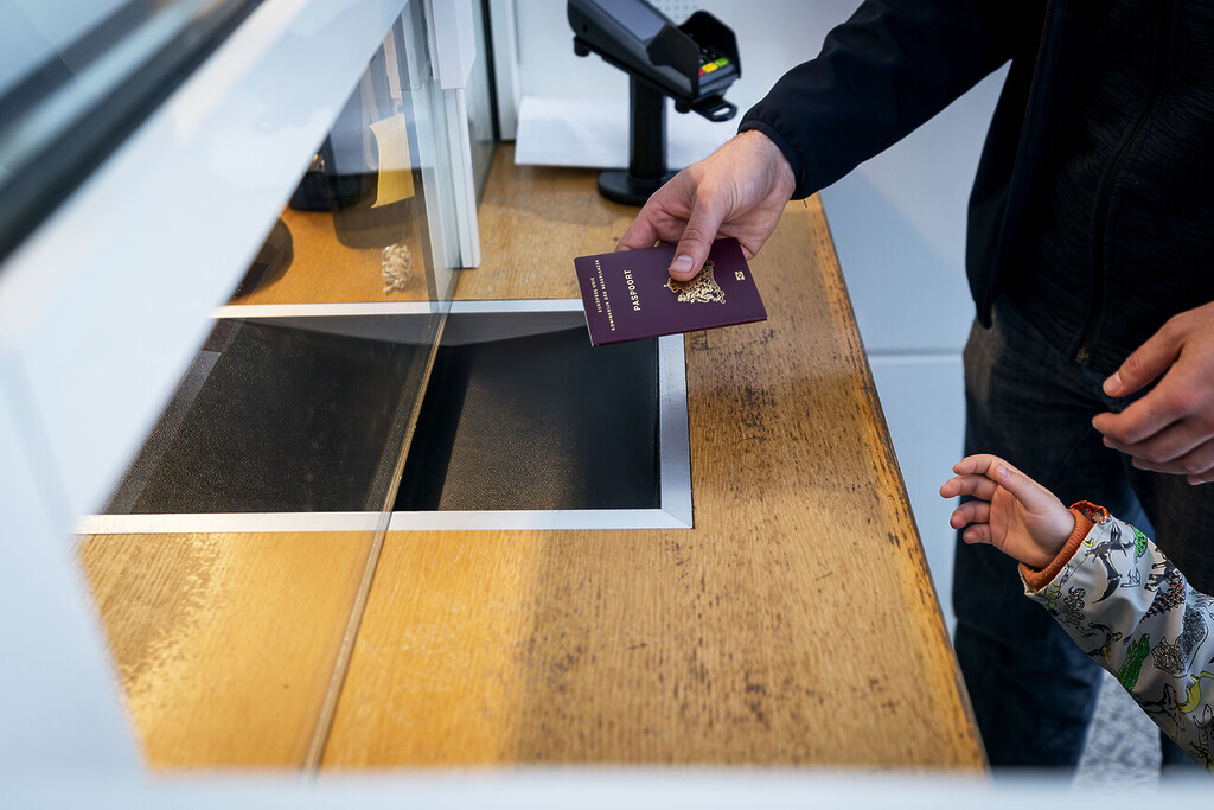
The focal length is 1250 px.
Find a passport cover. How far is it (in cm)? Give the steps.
Position in the image: (660, 297)
Edges: (583, 297), (755, 289)
Size in pixels = sqrt((755 - 583)**2 + (297 - 289)**2) = 172 px
Actual size ~ 11.9 cm
Distance = focal length * actual size / size in pixels = 1250 * 11.9 / 172 = 86.5 cm
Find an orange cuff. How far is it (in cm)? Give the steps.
Position in the image: (1069, 547)
Edges: (1029, 587), (1098, 506)
Size in pixels = sqrt((1098 - 1029)**2 + (587 - 506)**2) = 106 px
Actual size ~ 6.6 cm
Distance = focal length * actual size / size in pixels = 1250 * 6.6 / 106 = 77.8 cm
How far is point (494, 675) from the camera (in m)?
0.69
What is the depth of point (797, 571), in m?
0.75
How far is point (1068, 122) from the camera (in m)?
0.93
